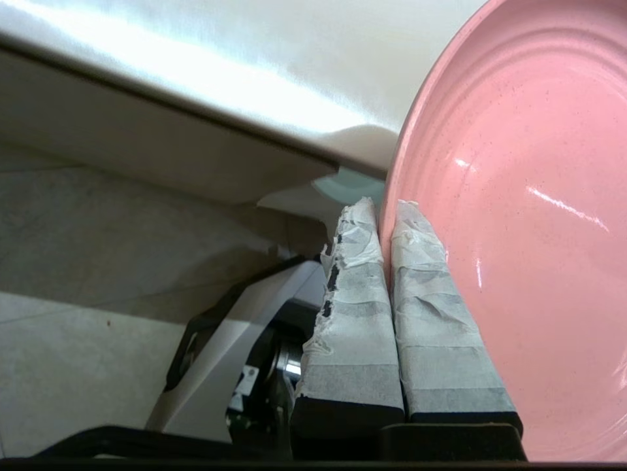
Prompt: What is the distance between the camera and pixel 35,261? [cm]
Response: 97.1

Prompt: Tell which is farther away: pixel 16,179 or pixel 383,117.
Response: pixel 16,179

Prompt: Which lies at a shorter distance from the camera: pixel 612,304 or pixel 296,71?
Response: pixel 612,304

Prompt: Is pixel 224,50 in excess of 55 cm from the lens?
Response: No

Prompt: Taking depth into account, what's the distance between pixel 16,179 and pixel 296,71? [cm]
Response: 94.8

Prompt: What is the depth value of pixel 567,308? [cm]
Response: 16.3

